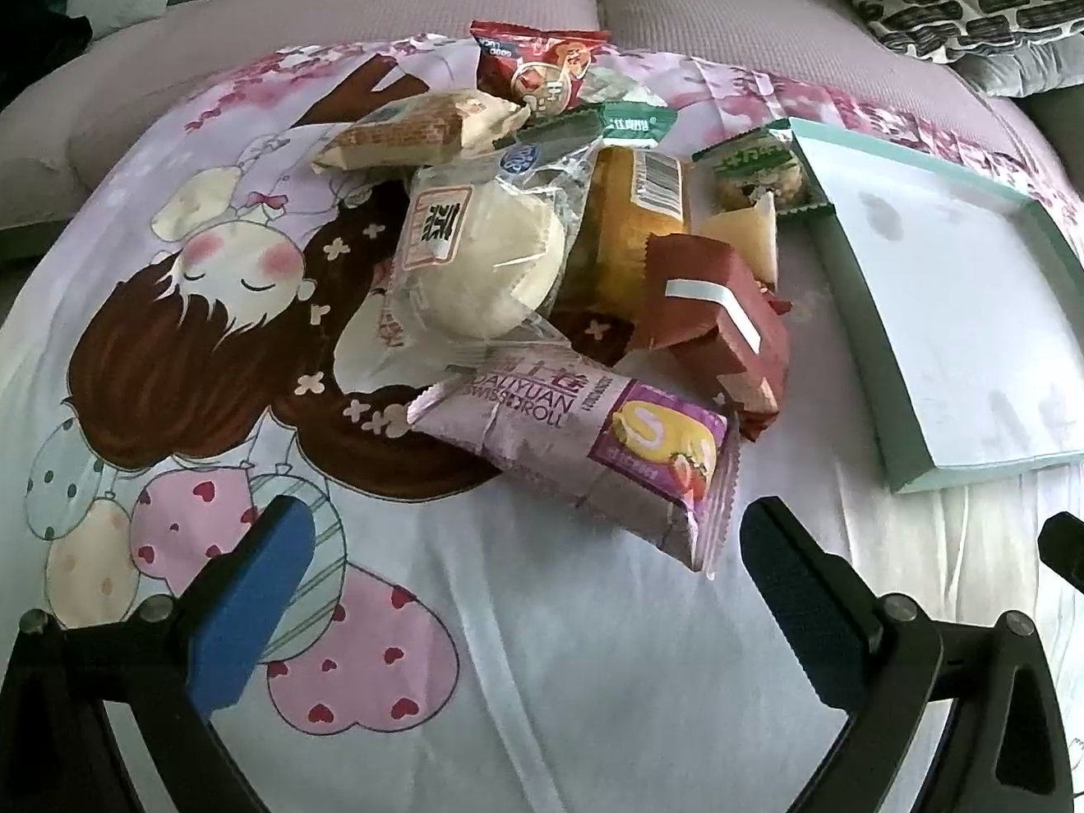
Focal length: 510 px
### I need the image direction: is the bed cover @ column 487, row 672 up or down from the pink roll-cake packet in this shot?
down

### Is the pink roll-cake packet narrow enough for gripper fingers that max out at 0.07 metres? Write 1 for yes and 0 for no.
1

